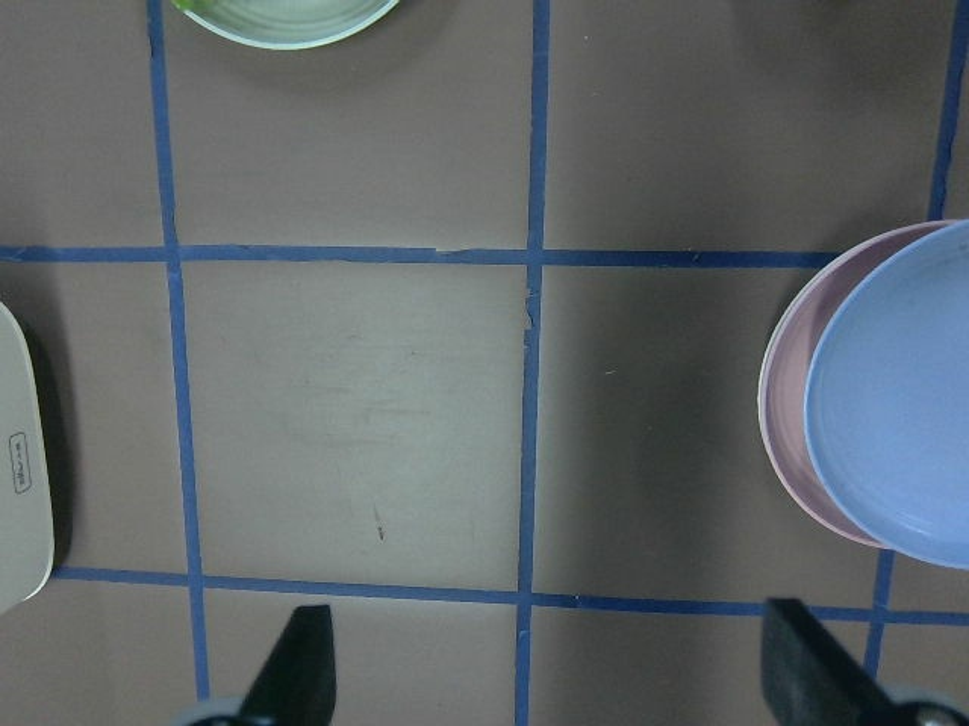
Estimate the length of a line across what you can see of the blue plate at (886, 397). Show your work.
Real size: about 17.7 cm
Edge pixels: (886, 260), (886, 543)
Apparent size = 543 - 260 = 283 px
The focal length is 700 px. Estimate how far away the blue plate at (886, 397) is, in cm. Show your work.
Depth = focal length * real size / apparent size = 700 * 17.7 / 283 = 43.8 cm
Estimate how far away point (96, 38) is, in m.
0.45
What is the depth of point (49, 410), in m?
0.50
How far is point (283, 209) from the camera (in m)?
0.46
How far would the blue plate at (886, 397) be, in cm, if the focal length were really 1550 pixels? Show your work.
Depth = focal length * real size / apparent size = 1550 * 17.7 / 283 = 96.9 cm
